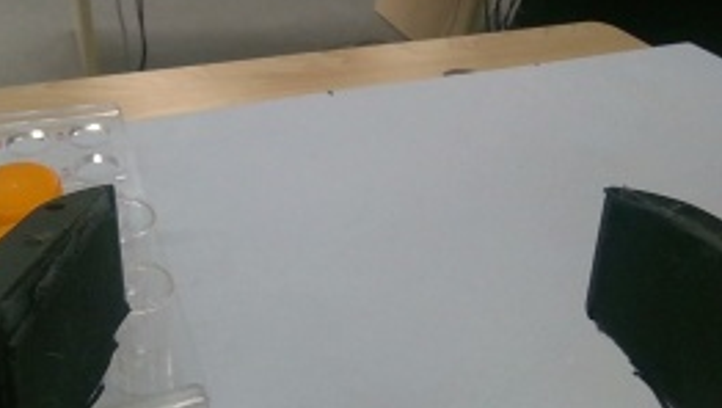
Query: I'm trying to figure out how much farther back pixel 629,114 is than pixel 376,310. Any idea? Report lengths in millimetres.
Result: 200 mm
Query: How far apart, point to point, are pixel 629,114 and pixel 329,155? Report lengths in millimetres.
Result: 253 mm
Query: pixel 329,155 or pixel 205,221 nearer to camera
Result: pixel 205,221
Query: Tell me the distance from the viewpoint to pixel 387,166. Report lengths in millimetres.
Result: 380 mm
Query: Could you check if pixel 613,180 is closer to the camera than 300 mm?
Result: nope
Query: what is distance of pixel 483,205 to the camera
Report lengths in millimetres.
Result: 364 mm
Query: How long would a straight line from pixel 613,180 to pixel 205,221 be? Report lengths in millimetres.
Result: 264 mm
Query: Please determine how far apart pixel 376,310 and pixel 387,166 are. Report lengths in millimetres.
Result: 120 mm
